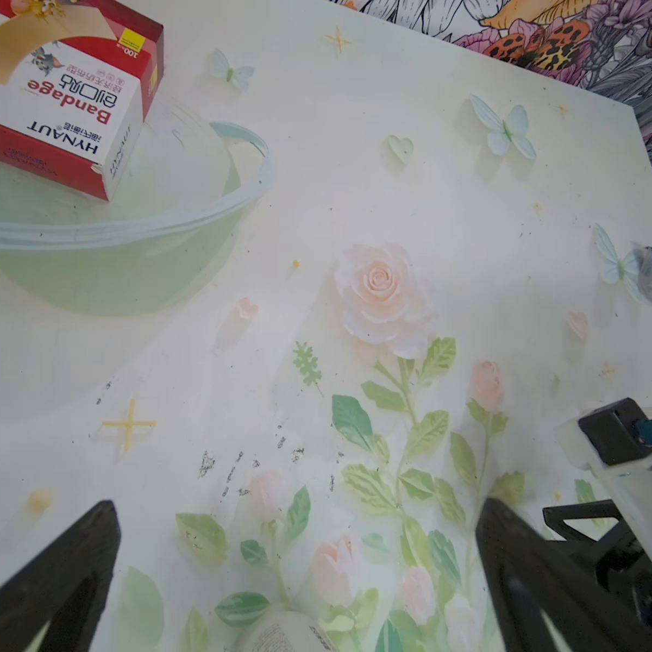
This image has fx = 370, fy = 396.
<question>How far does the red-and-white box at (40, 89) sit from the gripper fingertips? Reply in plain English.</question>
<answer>0.298 m, roughly.</answer>
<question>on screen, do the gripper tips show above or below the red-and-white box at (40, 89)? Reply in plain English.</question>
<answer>In the photo, the gripper tips are below the red-and-white box at (40, 89).</answer>
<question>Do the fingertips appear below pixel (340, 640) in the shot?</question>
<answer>No.</answer>
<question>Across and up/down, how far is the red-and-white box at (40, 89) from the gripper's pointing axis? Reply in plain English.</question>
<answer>Move the gripper 0.175 m left and 0.104 m up.</answer>
